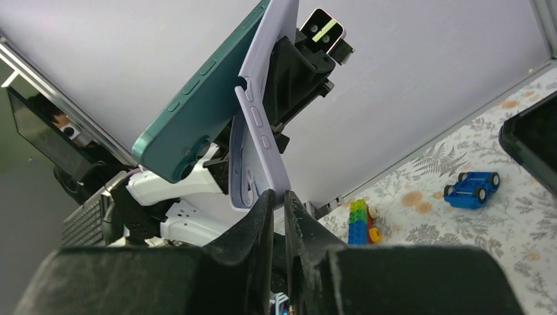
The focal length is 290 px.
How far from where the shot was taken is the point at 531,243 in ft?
1.275

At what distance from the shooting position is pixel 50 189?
1991 millimetres

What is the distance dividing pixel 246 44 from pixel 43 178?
248.2cm

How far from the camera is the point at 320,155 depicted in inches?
31.47

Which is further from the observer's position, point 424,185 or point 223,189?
point 424,185

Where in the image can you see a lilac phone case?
(263, 111)

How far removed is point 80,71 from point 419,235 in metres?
0.848

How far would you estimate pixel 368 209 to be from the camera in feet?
2.139

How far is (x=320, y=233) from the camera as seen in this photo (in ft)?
0.285

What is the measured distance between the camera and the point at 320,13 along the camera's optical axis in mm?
308

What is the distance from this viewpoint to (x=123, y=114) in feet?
2.436

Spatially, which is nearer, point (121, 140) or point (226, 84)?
point (226, 84)

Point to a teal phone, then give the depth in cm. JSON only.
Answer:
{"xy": [198, 98], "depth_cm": 16.4}

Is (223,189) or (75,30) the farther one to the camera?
(75,30)

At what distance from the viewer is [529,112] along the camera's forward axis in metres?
0.323

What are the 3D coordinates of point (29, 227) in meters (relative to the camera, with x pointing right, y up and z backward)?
(-1.601, -0.425, -1.790)

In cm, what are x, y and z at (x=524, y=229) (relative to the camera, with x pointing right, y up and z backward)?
(35.3, -10.0, -40.8)

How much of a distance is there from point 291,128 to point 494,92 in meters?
0.532

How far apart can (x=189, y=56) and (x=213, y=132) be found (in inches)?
22.56
